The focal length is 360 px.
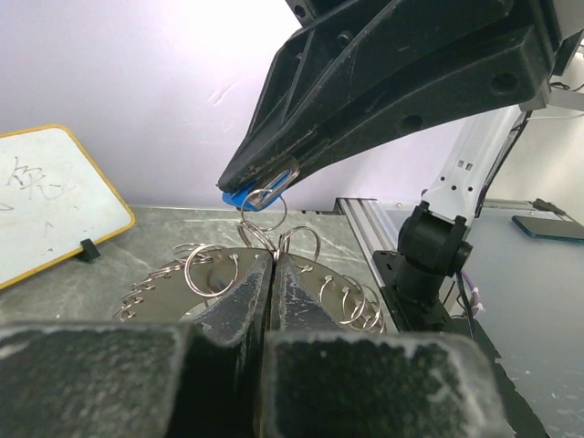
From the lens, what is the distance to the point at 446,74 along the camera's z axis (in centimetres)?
11.8

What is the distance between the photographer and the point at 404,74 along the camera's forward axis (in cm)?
12.6

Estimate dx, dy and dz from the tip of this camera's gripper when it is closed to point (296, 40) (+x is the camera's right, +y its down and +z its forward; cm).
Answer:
(0.1, -10.2, 1.4)

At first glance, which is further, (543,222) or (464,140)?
(543,222)

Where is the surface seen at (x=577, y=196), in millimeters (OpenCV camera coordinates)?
(745, -64, 920)

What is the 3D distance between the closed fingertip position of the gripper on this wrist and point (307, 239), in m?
0.49

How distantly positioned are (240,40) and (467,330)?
56.6 centimetres

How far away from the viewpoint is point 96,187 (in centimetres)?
56.1

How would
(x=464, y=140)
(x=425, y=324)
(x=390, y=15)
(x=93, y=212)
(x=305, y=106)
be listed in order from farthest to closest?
(x=93, y=212) > (x=425, y=324) > (x=464, y=140) > (x=305, y=106) > (x=390, y=15)

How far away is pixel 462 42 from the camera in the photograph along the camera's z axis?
116mm

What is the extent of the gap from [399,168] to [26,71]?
0.69 m

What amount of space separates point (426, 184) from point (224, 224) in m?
0.45

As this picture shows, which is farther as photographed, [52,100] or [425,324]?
[52,100]

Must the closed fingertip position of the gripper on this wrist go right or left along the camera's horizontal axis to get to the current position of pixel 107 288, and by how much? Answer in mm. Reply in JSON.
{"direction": "left", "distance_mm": 250}

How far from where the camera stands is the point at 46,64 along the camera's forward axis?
1.867 feet

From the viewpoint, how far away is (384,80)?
0.13 m

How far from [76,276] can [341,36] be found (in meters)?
0.49

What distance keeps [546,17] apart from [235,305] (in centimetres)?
12.3

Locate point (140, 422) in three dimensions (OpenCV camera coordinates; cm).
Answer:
(-1.6, 2.1, 3.7)

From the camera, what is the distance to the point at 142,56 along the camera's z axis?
58.0cm

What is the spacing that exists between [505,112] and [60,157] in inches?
24.45

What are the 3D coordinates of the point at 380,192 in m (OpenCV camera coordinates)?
(0.195, -0.062, 0.784)

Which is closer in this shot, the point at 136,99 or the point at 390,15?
the point at 390,15

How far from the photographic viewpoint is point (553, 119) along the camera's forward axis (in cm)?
80.7

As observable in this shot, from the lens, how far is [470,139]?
0.43m

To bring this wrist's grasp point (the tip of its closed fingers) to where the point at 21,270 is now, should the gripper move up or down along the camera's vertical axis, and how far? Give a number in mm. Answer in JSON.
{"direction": "down", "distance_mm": 44}

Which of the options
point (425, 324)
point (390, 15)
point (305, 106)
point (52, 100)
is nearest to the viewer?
point (390, 15)
